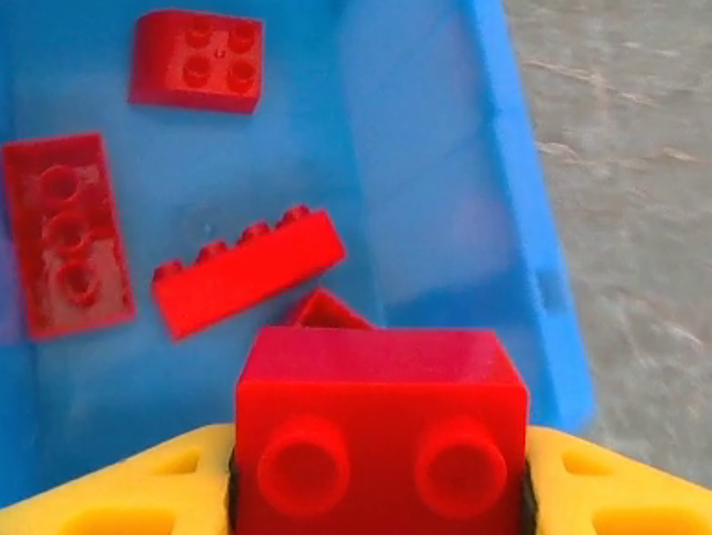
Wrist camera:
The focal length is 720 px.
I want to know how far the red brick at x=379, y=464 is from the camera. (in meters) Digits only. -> 0.077
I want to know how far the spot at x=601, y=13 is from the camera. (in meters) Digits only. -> 0.344
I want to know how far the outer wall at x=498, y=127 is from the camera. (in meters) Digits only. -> 0.188
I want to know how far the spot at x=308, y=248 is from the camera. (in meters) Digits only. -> 0.247
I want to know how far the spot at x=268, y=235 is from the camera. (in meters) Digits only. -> 0.244
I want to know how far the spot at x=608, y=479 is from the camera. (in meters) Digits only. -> 0.078
